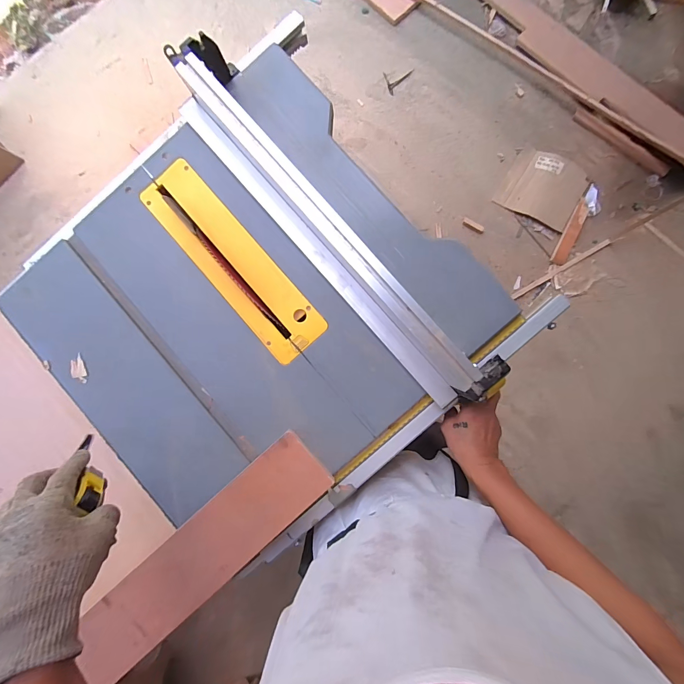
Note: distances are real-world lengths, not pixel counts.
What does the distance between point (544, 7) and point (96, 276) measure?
166.7cm

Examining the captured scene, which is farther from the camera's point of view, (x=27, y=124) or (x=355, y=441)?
(x=27, y=124)

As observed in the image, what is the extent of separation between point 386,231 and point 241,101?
29.2cm

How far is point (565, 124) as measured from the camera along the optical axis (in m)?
1.140

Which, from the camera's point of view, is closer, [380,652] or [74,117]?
[380,652]

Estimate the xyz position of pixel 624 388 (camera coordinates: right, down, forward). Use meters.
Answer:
(0.981, 0.163, 1.130)

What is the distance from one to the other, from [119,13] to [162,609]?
1.890 m

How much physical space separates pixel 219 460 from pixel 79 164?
1.437 m

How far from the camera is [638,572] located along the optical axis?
3.552ft

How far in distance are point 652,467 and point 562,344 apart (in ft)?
1.644

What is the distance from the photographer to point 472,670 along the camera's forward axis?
0.629ft

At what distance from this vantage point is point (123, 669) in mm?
461

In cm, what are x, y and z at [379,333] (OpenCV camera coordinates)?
(5.5, -1.2, 47.4)

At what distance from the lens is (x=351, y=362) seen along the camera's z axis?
48.8 cm

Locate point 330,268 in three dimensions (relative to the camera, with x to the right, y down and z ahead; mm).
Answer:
(-17, -108, 478)

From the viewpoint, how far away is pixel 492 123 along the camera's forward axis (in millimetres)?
1188

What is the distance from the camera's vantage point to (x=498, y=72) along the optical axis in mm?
1162

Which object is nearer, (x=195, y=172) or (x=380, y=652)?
(x=380, y=652)

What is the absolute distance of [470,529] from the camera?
0.350 metres

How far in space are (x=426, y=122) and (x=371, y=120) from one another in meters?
0.206

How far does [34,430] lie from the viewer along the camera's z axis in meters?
0.533

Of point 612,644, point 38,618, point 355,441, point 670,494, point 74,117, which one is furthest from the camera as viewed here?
point 74,117

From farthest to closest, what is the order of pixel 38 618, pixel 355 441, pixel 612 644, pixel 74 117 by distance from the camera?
pixel 74 117
pixel 355 441
pixel 38 618
pixel 612 644
